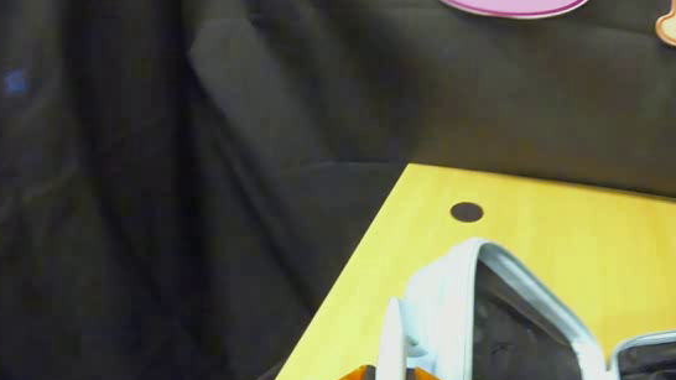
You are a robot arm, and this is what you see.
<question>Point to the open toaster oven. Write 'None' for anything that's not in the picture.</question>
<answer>None</answer>
